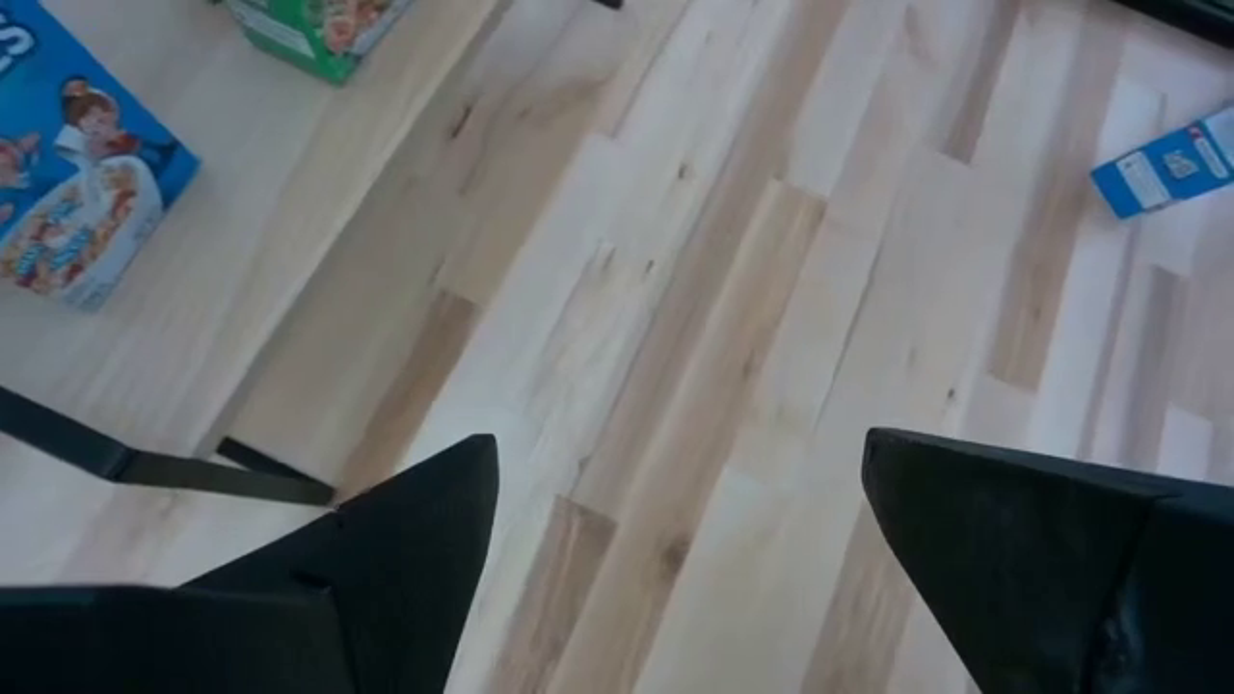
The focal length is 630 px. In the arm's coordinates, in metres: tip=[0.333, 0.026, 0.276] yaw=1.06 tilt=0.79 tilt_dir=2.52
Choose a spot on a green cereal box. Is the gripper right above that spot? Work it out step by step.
Green cereal box: pixel (319, 31)
Spot straight below the gripper: (588, 587)
Gap right in the picture ≈ -0.117 m
Gap up in the picture ≈ 0.176 m
Picture right, in the arm's axes = (cos(yaw), sin(yaw)) = (cos(1.06), sin(1.06)) = (0.489, 0.872)
Picture up, in the arm's axes = (-sin(yaw), cos(yaw)) = (-0.872, 0.489)
Move = gap right × picture right + gap up × picture up = -0.117 × (0.489, 0.872) + 0.176 × (-0.872, 0.489) = (-0.211, -0.016) m
New position = tip + move = (0.333, 0.026) + (-0.211, -0.016) = (0.122, 0.010) m
Distance to move = √((-0.211)² + (-0.016)²) = 0.212 m
Lined up (within 0.02 m)? 0.212 ≥ 0.02, so no
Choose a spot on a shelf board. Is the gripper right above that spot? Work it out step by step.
Shelf board: pixel (139, 367)
Spot straight below the gripper: (588, 587)
Gap right in the picture ≈ -0.171 m
Gap up in the picture ≈ 0.059 m
Picture right, in the arm's axes = (cos(yaw), sin(yaw)) = (cos(1.06), sin(1.06)) = (0.489, 0.872)
Picture up, in the arm's axes = (-sin(yaw), cos(yaw)) = (-0.872, 0.489)
Move = gap right × picture right + gap up × picture up = -0.171 × (0.489, 0.872) + 0.059 × (-0.872, 0.489) = (-0.135, -0.120) m
New position = tip + move = (0.333, 0.026) + (-0.135, -0.120) = (0.198, -0.094) m
Distance to move = √((-0.135)² + (-0.120)²) = 0.181 m
Lined up (within 0.02 m)? 0.181 ≥ 0.02, so no
